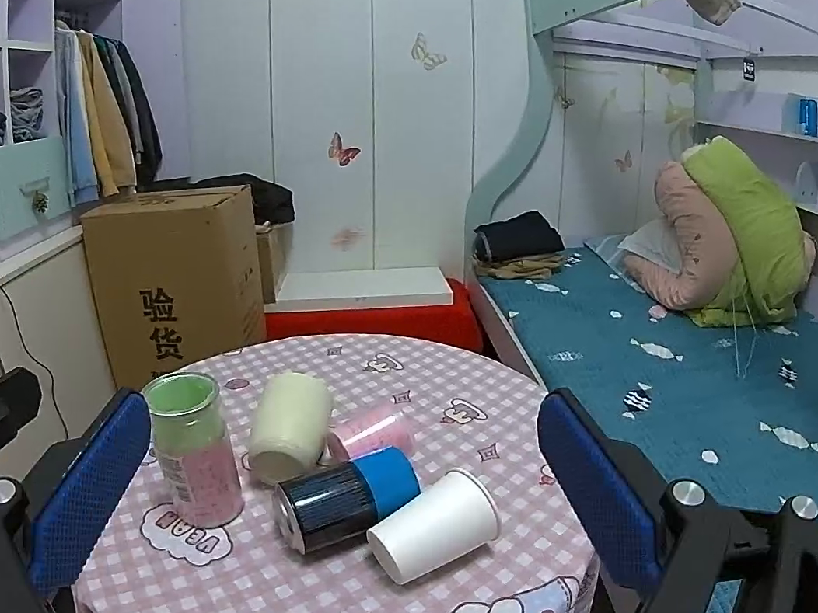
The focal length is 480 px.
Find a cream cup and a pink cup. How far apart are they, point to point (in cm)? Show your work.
Cream cup: at (289, 426), depth ~ 42.2 cm
Pink cup: at (373, 430), depth ~ 42.9 cm
Offset in the image plane ~ 7.8 cm
Depth offset = 42.9 - 42.2 = 0.7 cm
Straight-line distance = sqrt(offset in the image plane**2 + depth offset**2) = sqrt(7.8**2 + 0.7**2) = 7.8 cm
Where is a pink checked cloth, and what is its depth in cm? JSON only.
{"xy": [310, 607], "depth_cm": 29.2}
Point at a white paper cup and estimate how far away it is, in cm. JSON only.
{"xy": [432, 525], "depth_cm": 30.8}
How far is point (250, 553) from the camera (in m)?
0.345
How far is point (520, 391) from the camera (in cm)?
55.5
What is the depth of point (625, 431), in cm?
82.4
